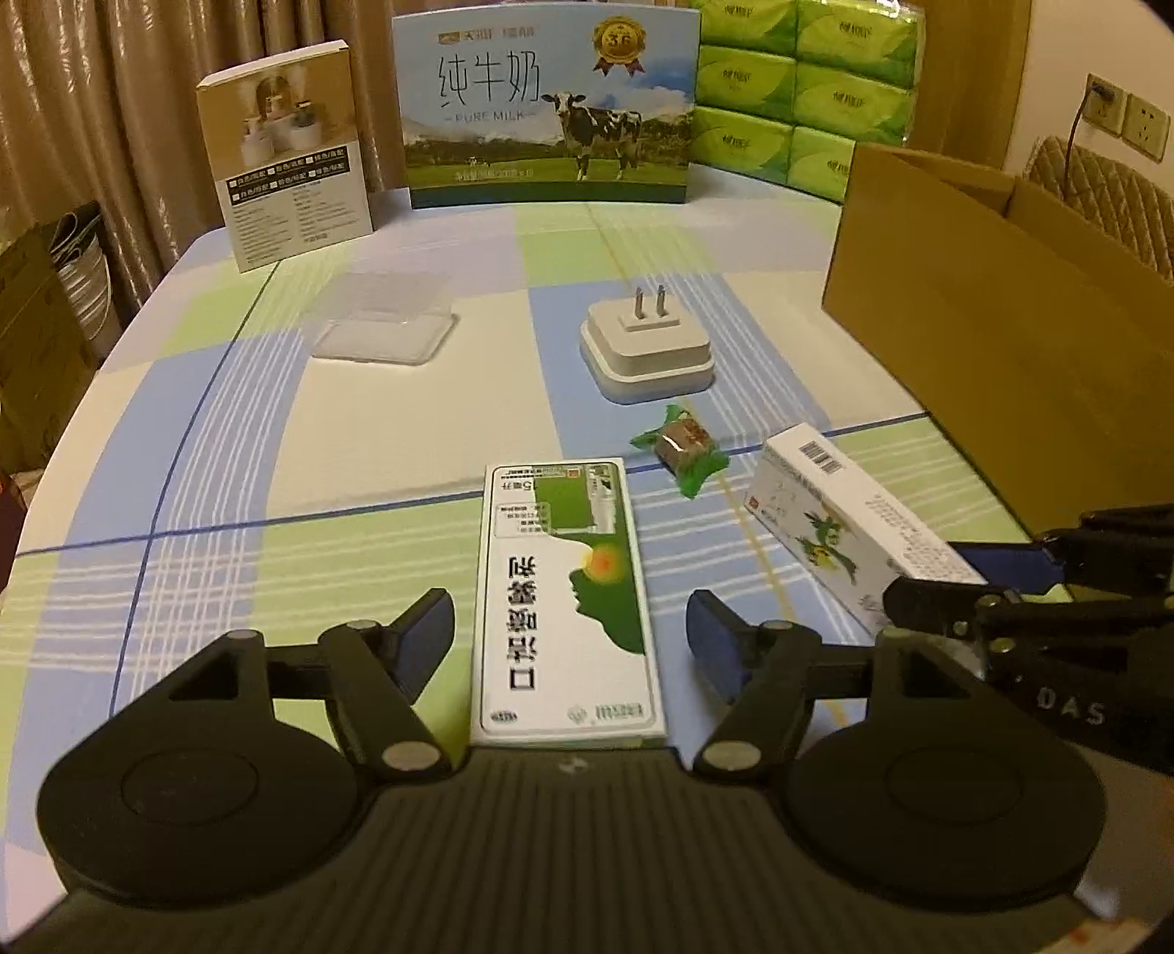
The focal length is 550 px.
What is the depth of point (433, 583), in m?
0.205
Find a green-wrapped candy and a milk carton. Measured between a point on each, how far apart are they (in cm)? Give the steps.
Green-wrapped candy: at (679, 441), depth ~ 24.1 cm
Milk carton: at (547, 111), depth ~ 40.8 cm
Difference across the image ~ 30.8 cm
Depth difference = 40.8 - 24.1 = 16.7 cm
Straight-line distance = sqrt(difference across the image**2 + depth difference**2) = sqrt(30.8**2 + 16.7**2) = 35.0 cm
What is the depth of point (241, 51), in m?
0.779
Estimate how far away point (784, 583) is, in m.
0.204
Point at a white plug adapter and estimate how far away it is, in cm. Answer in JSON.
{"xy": [646, 353], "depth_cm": 26.1}
